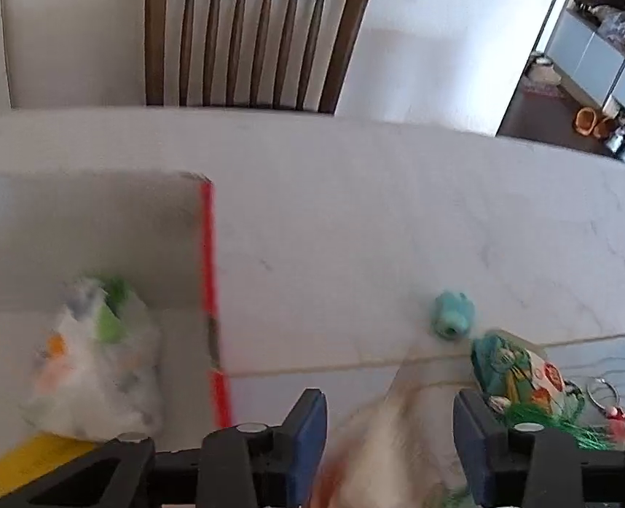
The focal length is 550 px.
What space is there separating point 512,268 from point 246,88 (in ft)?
2.909

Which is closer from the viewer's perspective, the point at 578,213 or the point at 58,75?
the point at 578,213

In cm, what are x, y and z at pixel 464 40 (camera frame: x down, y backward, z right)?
(-54.6, -127.3, 37.1)

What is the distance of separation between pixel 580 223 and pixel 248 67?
84.6 centimetres

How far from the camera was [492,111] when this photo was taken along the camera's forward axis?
1.455m

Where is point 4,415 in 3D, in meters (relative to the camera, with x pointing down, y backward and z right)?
(0.094, -0.283, -0.190)

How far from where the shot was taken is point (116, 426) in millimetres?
244

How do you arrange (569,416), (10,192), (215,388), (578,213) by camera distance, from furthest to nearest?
1. (578,213)
2. (569,416)
3. (10,192)
4. (215,388)

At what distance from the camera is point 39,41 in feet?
3.413

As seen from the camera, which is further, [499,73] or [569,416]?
[499,73]

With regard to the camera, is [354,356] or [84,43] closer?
[354,356]

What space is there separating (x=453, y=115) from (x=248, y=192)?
1.118 meters

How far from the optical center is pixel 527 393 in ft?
1.023

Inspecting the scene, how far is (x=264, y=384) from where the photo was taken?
1.107ft

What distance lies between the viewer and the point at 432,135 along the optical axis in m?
0.584

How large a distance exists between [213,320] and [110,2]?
3.450 ft

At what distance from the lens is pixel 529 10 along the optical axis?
1227 millimetres

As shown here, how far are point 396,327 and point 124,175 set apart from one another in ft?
0.705

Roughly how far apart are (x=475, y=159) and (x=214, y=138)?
10.88 inches

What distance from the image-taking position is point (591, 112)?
96.77 inches

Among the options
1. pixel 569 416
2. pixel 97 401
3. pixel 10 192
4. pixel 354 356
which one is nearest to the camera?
pixel 97 401

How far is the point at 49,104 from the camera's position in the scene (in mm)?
1157

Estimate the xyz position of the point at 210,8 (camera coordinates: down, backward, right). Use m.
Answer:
(-0.501, -1.031, -0.221)
